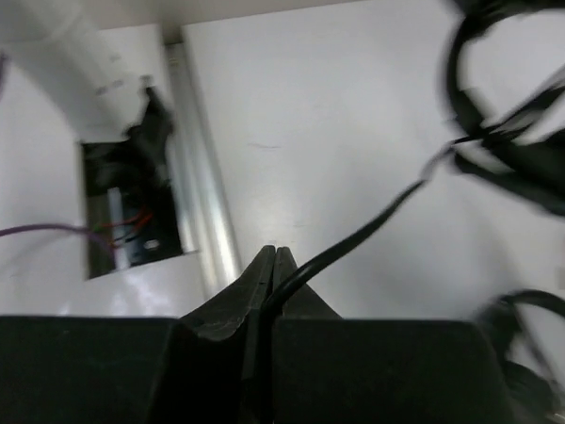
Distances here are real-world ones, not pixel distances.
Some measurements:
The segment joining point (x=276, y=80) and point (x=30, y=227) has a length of 38 cm.
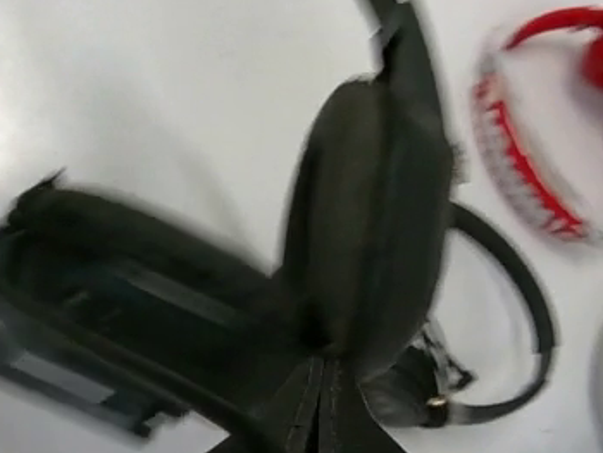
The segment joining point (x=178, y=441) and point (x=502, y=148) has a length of 30 cm.
